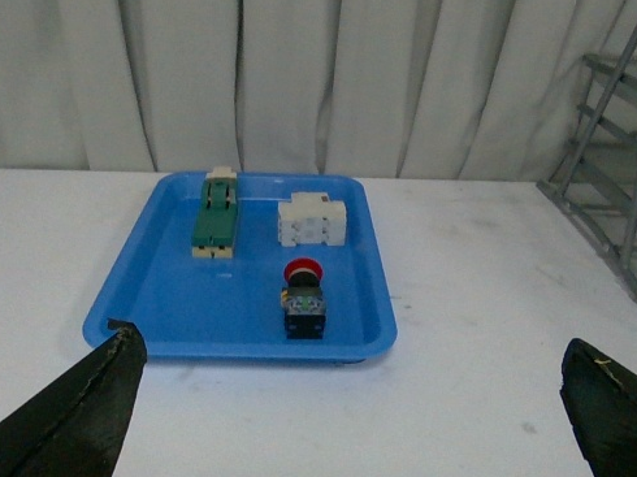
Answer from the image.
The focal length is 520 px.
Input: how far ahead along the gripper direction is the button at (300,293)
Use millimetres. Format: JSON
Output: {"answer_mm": 294}
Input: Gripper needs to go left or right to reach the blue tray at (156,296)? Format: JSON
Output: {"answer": "left"}
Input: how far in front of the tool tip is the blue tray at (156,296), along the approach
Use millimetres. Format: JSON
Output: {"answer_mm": 321}
